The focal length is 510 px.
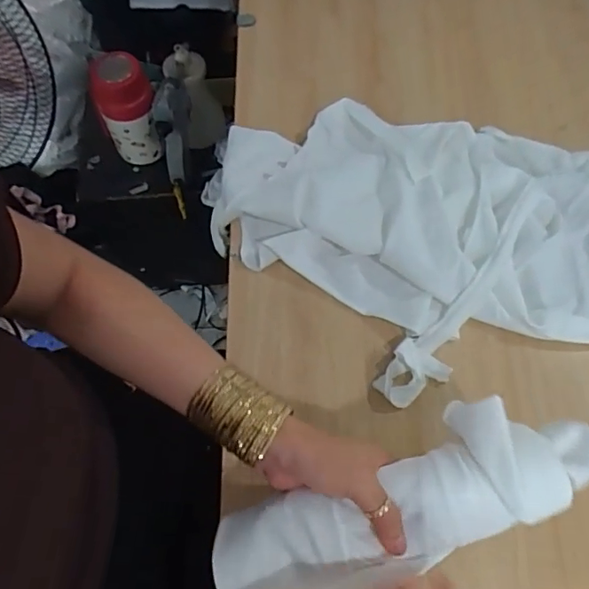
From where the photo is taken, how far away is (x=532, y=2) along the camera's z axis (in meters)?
0.66

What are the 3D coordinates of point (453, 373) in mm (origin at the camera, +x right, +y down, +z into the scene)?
(155, 76, 491)

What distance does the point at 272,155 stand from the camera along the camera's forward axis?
56.1 cm

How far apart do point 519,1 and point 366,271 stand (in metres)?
0.45

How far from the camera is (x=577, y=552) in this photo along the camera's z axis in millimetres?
430

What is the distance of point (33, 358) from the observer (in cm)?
38.9

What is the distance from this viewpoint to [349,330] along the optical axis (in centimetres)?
50.0

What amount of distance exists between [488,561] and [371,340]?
0.696ft

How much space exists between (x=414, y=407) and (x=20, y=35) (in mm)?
796

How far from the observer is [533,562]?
427 mm

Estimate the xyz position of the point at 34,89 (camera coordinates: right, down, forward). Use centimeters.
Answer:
(-42.3, -33.4, 82.2)

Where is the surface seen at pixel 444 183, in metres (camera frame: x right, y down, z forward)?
(0.156, -0.115, 0.524)

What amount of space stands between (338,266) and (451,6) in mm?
419

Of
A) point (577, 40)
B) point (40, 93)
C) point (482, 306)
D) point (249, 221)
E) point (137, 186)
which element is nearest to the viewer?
point (482, 306)

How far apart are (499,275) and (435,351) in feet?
0.32

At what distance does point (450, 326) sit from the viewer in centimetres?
49.4

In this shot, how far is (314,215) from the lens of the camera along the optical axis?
0.52m

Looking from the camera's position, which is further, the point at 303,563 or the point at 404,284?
the point at 404,284

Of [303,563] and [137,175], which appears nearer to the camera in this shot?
[303,563]

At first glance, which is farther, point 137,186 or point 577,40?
point 137,186

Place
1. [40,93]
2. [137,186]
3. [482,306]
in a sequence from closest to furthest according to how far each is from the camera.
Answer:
[482,306] → [40,93] → [137,186]

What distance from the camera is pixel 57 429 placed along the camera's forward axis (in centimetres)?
40.4

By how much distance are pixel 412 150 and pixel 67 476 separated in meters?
0.45
